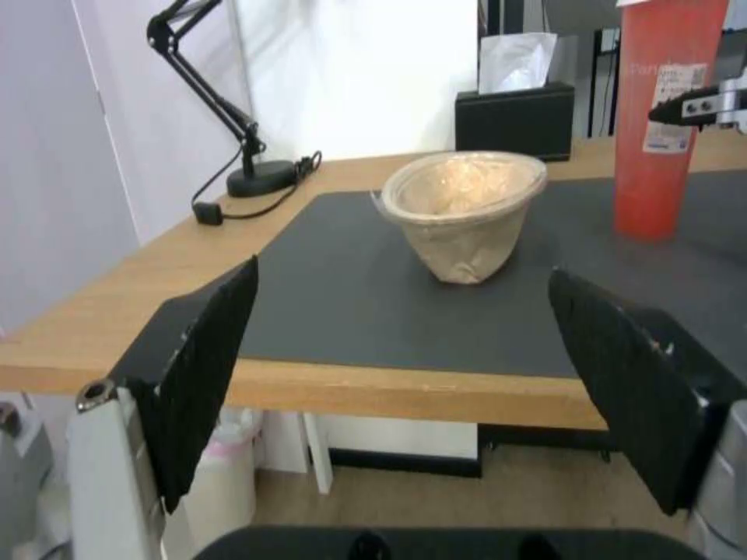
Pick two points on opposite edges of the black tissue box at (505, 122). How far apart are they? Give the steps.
Physical size ≈ 19.5 cm
Edges: (455, 122), (572, 122)
Apparent size = 572 - 455 = 117 px
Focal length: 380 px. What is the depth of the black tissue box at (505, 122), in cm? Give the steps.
Distance from the camera = focal length · physical size / apparent size = 380 · 19.5 / 117 = 63.3 cm
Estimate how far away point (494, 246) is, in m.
0.334
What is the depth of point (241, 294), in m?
0.114
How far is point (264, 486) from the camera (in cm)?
124.3
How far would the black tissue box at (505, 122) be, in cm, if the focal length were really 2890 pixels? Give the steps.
Distance from the camera = focal length · physical size / apparent size = 2890 · 19.5 / 117 = 481.7 cm
